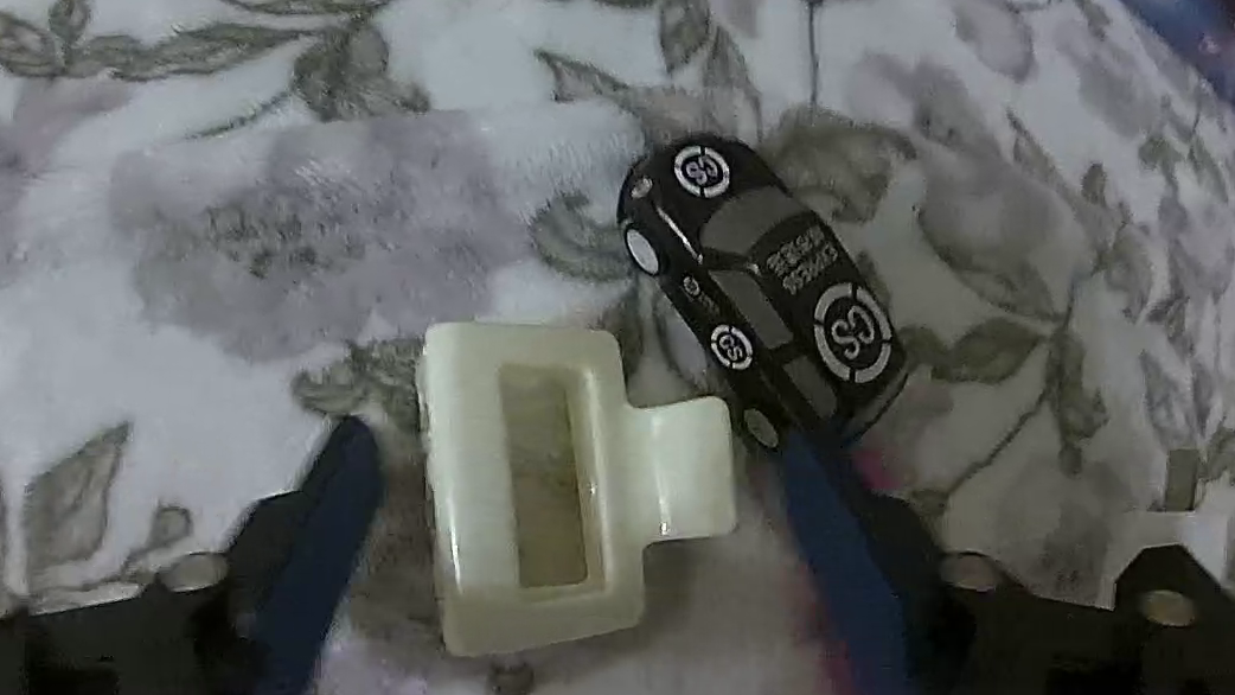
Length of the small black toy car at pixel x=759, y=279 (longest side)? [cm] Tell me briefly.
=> Approximately 6.8 centimetres.
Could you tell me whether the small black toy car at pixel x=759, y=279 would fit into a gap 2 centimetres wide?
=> no
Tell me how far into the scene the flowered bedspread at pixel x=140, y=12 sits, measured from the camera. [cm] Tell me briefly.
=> I'd estimate 14.2 centimetres.
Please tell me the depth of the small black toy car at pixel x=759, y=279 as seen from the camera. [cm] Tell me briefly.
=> The small black toy car at pixel x=759, y=279 sits about 13.0 centimetres away.
